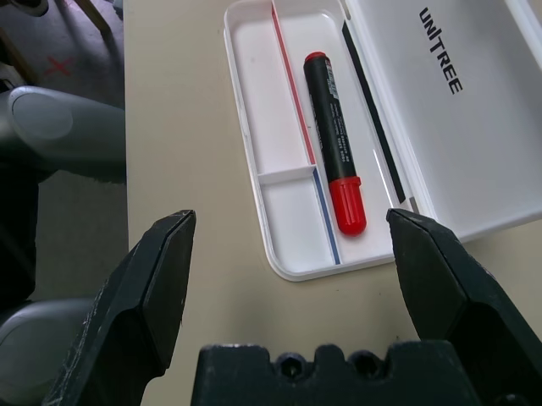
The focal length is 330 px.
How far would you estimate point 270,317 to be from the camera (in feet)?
0.61

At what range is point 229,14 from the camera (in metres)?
0.24

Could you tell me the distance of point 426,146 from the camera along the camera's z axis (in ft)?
0.61

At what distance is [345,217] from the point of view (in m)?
0.19

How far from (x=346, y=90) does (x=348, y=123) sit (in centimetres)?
2.5

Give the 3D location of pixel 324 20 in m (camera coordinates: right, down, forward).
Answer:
(0.044, -0.135, 0.245)

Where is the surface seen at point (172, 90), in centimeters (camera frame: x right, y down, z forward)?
(-6.5, -7.9, 23.3)

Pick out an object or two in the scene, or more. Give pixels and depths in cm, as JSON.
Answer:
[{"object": "tray", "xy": [273, 117], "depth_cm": 22.3}]

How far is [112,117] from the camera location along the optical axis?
1.377 feet

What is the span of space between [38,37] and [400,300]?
59.07 inches

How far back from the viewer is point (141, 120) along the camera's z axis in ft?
0.74

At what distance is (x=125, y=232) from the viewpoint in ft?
3.26

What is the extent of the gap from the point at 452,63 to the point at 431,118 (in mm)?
29

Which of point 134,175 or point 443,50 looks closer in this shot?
point 443,50

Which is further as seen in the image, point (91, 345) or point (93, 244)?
point (93, 244)

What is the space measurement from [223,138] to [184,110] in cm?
3.5

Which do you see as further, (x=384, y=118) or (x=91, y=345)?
(x=384, y=118)

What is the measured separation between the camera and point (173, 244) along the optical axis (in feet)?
0.32
